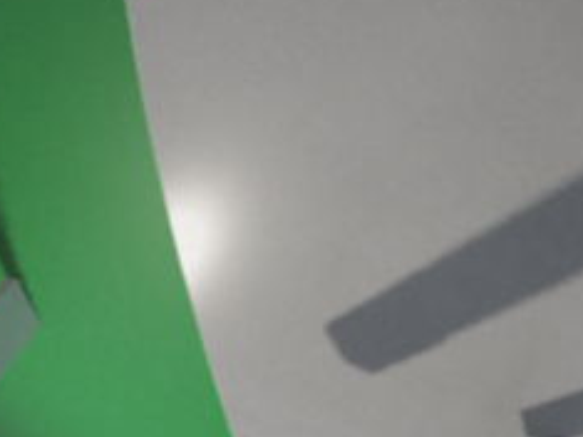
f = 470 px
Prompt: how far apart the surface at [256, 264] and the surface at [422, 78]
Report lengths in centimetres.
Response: 6.2

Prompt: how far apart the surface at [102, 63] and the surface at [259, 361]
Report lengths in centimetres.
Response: 88.5

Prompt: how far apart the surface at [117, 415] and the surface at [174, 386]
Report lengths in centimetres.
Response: 56.3

